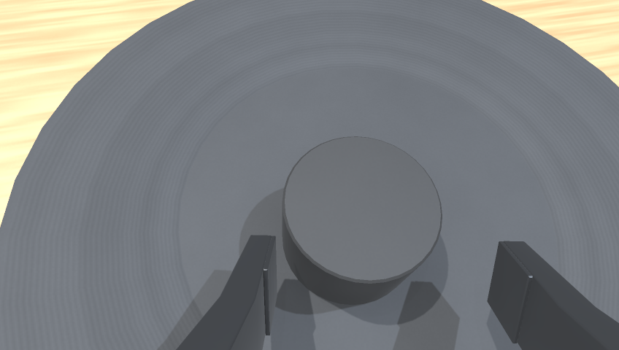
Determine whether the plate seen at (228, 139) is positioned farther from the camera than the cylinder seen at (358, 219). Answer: yes
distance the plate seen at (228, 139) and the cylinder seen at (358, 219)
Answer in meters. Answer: 0.078 m
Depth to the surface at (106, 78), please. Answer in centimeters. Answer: 16.7 cm
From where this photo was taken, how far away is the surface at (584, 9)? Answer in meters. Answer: 0.238 m
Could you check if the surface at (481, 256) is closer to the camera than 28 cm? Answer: yes
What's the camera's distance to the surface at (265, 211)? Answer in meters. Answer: 0.156 m
